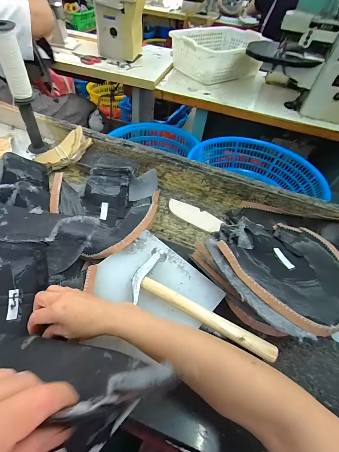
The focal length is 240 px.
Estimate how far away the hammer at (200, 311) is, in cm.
38.9
